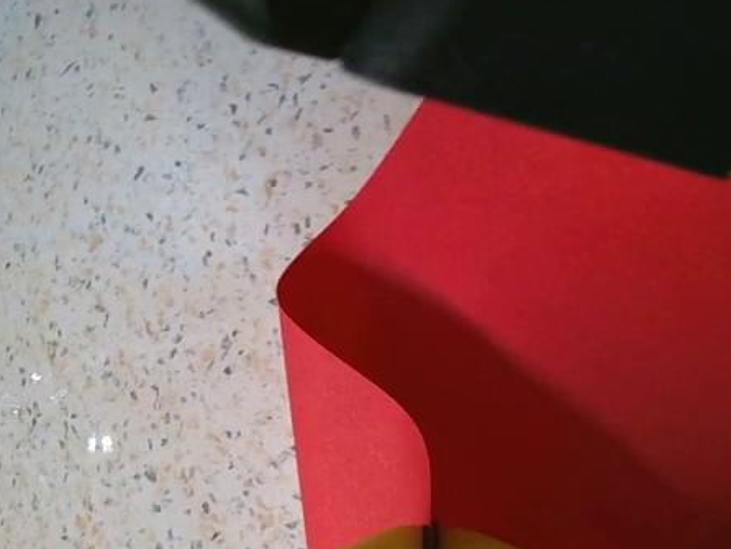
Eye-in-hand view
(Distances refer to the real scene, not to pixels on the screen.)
point-to-point distance the spot at (7, 220)–the spot at (600, 289): 7.3 in
camera-to-spot at (169, 20) distance: 6.8 in
estimated depth of the spot at (497, 359): 4.3 in
depth gap the spot at (7, 220) vs the spot at (600, 289): 4.4 in
nearest to cam (the spot at (81, 189)|the spot at (17, 15)): the spot at (81, 189)
true distance the spot at (2, 548) to the spot at (81, 189): 4.4 in
the spot at (2, 548) camera distance: 7.8 in
